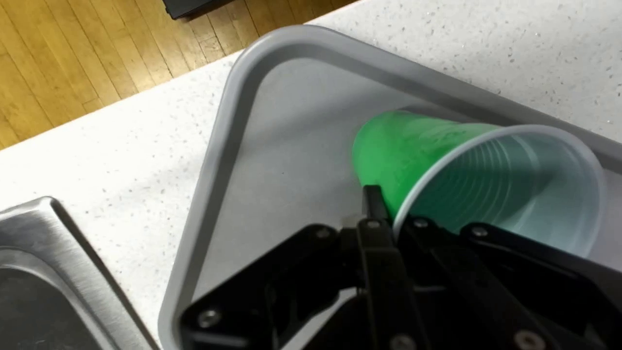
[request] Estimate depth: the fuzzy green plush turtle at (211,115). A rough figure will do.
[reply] I can't see the fuzzy green plush turtle here.
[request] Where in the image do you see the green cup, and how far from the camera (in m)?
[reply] (389,150), 0.17 meters
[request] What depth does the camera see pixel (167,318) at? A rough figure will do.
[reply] 0.29 meters
